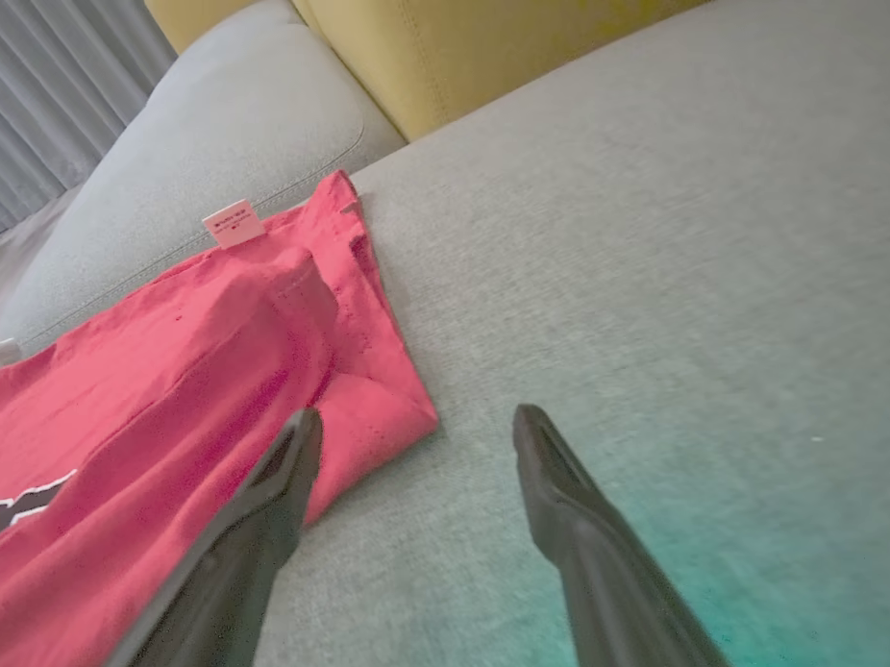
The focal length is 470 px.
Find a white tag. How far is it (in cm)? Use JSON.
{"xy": [233, 224], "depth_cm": 26.2}
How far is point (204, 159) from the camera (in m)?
0.552
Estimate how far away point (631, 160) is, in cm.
19.3
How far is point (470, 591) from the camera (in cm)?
11.2
